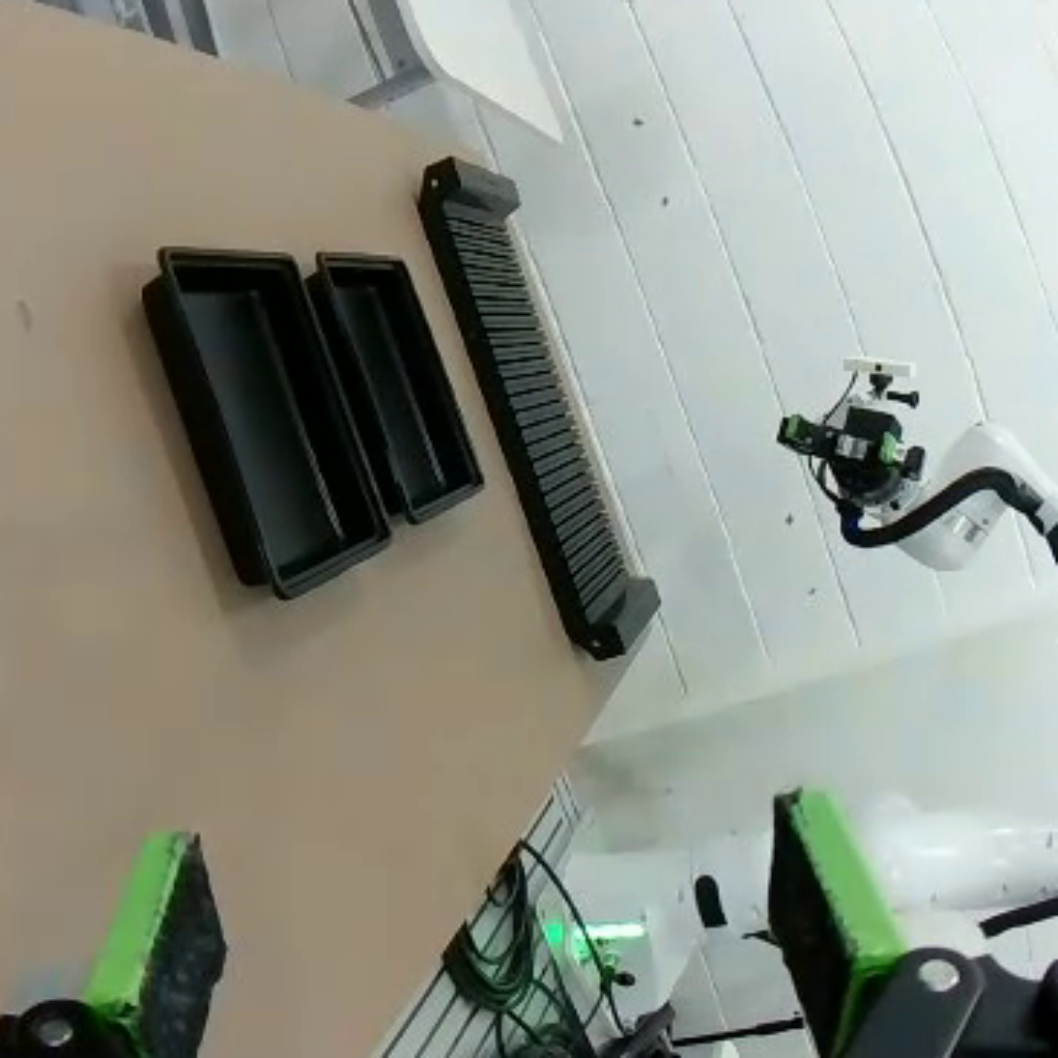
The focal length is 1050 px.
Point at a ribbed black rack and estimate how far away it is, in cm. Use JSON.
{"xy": [604, 604], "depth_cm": 96.7}
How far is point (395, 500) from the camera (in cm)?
67.5
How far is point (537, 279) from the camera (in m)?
2.114
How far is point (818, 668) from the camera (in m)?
2.082
